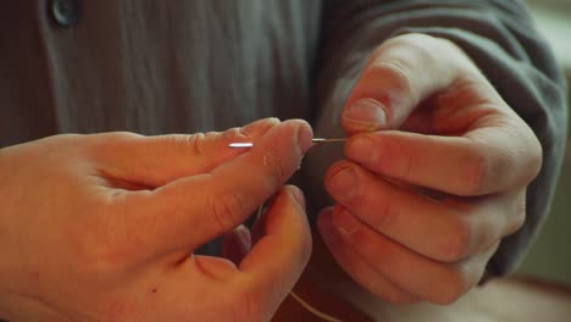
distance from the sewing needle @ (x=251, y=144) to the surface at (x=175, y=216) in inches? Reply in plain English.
Around 2.1 inches, point to point.
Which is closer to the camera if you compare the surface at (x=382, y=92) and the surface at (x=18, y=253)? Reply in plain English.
Should be the surface at (x=18, y=253).
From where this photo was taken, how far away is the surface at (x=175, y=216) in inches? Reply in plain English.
That's 13.2 inches.
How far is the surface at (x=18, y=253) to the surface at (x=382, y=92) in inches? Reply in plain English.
Around 6.9 inches, point to point.
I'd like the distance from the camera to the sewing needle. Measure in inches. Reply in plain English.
Estimated at 14.5 inches.
